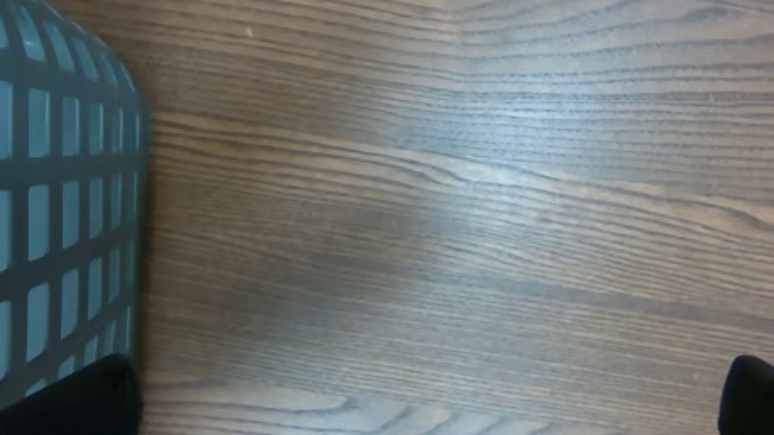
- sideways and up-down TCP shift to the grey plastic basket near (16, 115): Left 13.3cm, up 1.6cm.
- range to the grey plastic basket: 17.9cm.
